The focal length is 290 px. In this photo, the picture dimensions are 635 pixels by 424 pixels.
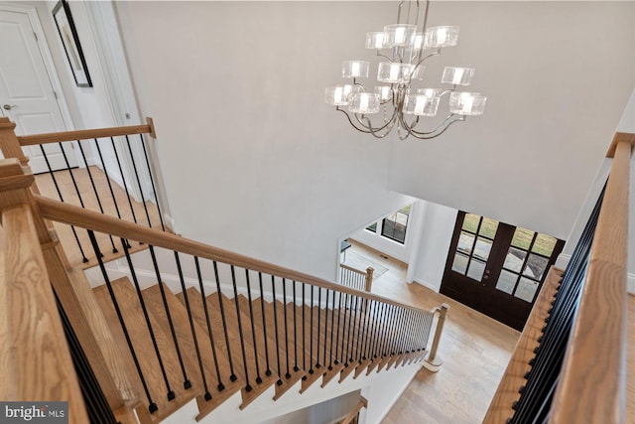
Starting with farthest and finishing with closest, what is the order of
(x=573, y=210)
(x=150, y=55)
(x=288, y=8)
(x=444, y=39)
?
(x=573, y=210) → (x=288, y=8) → (x=150, y=55) → (x=444, y=39)

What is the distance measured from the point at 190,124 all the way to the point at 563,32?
3.65 m

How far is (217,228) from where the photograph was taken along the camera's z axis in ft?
9.18

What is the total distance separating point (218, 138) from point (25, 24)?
3.30 metres

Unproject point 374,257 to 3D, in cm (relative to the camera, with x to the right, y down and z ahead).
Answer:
(145, 116, 732)

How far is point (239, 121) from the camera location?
8.56ft

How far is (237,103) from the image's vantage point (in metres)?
2.54

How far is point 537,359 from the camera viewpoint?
112 cm

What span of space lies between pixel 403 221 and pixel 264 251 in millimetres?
4599

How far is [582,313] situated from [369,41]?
1974 mm

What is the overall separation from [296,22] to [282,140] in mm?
1088

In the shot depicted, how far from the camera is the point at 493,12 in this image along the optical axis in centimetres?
312

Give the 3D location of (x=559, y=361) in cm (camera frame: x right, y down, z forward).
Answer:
(50, 31, 60)

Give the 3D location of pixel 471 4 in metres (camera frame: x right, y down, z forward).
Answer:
(1.72, -2.31, 3.21)

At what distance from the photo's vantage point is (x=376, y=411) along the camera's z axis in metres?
3.66

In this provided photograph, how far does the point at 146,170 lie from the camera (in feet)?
9.24

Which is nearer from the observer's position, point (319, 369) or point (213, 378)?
point (213, 378)

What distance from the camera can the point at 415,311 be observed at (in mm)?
3713

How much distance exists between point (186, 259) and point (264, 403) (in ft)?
4.71

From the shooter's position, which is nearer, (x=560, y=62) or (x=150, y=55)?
(x=150, y=55)

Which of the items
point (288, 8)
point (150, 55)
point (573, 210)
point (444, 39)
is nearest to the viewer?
point (444, 39)

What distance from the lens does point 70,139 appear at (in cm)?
196
